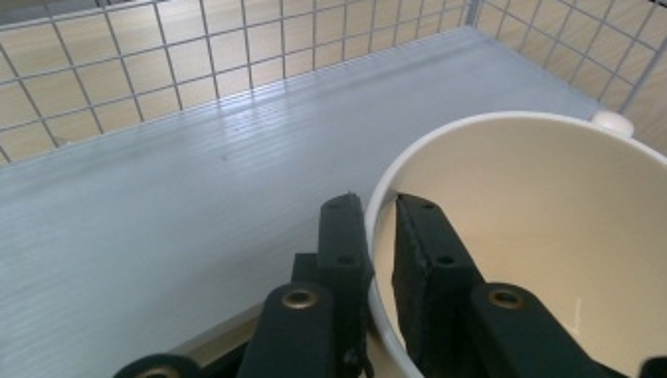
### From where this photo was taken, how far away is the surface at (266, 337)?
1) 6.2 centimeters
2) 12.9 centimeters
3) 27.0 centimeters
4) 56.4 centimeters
1)

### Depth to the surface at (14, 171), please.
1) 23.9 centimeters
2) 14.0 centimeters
1)

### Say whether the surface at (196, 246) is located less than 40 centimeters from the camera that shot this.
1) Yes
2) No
1)

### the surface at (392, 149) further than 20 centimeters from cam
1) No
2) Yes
2)

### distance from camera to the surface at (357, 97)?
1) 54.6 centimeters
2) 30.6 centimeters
2)

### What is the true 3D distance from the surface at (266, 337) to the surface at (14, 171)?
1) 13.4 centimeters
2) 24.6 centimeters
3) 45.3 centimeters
2)

